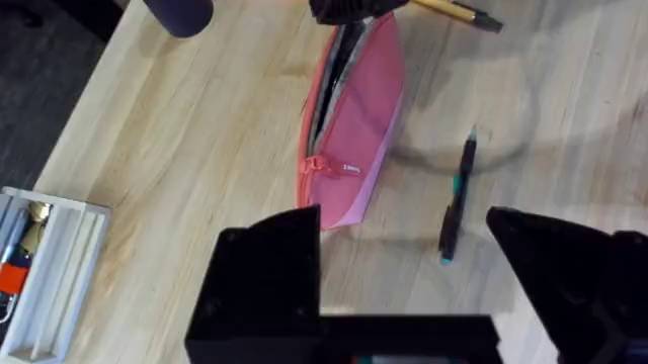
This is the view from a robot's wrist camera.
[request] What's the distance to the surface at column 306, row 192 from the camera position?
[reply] 332 mm
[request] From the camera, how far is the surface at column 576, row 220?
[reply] 359 mm
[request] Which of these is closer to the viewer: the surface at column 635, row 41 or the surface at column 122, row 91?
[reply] The surface at column 635, row 41
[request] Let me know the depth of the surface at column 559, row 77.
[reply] 395 mm
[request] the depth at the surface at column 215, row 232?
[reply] 428 mm
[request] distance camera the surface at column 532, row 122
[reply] 389 mm
